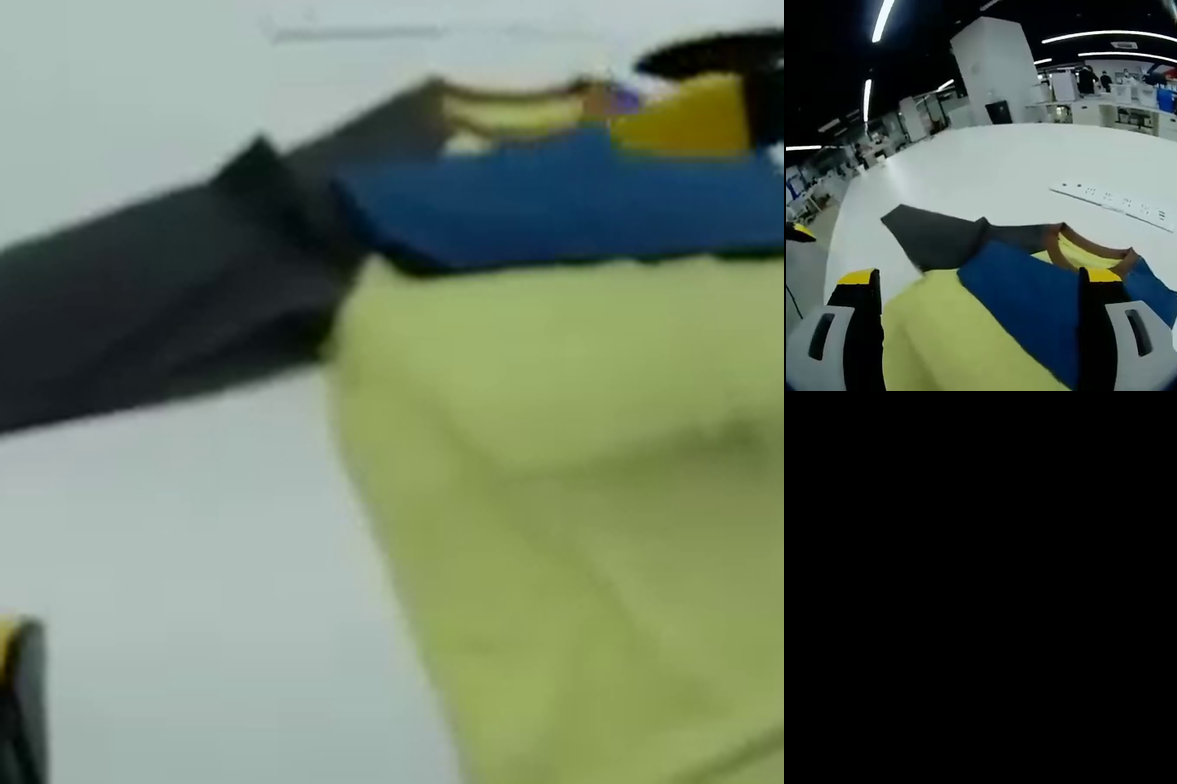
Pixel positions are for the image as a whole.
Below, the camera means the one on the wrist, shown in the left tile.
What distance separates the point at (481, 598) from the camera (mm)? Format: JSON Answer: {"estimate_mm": 265}
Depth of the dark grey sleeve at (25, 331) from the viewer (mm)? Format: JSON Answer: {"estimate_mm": 312}
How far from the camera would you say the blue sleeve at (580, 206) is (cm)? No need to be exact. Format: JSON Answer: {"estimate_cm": 40}
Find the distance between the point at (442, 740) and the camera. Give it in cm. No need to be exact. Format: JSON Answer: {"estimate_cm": 23}
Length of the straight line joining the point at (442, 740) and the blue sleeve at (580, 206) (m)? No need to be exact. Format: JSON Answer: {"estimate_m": 0.29}
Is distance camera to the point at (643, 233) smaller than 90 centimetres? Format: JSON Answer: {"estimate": true}
